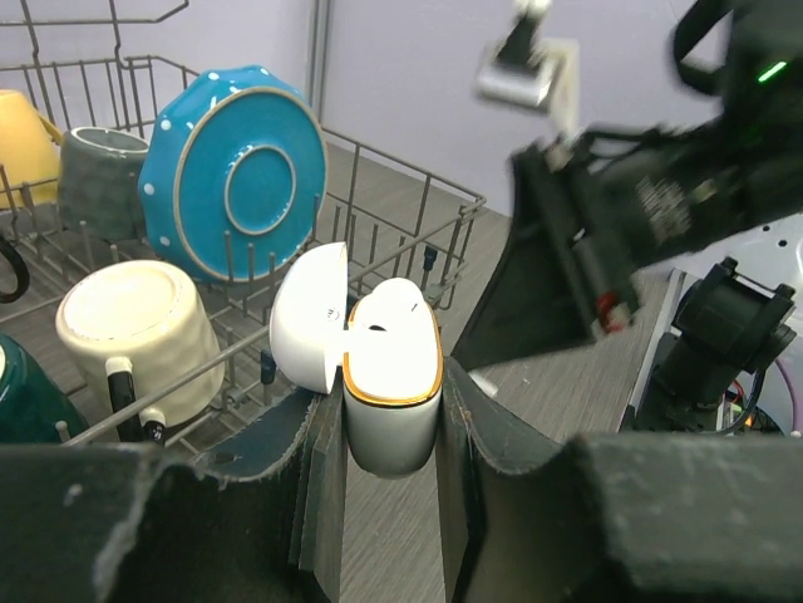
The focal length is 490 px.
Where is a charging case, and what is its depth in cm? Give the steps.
Pixel: (389, 352)
Endpoints: (295, 264), (435, 433)
Apparent size = √((435 − 295)² + (433 − 264)²) = 219 px
Actual size ≈ 5.0 cm
Distance = focal length × actual size / apparent size = 490 × 5.0 / 219 = 11.2 cm
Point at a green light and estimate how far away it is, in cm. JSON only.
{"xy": [779, 65], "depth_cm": 15.9}
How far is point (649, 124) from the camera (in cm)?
68.0
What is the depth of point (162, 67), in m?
0.689
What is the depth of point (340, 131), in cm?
97.9
